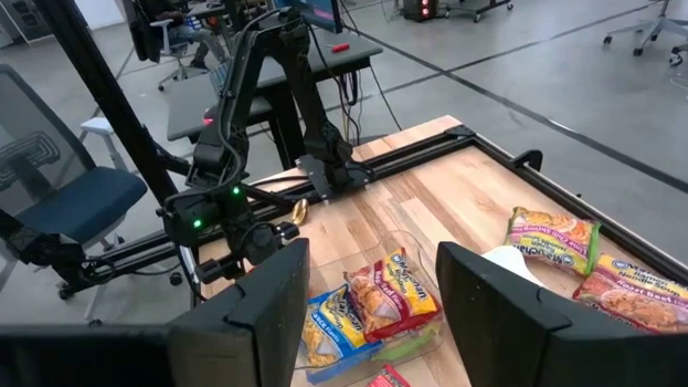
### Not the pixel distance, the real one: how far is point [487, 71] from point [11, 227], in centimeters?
About 356.9 cm.

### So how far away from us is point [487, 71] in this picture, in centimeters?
About 338.7 cm.

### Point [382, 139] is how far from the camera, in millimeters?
About 1033 mm.

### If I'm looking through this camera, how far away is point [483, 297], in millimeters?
About 78 mm.

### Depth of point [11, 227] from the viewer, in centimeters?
About 70.3 cm.

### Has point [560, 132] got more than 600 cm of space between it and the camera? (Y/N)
N.

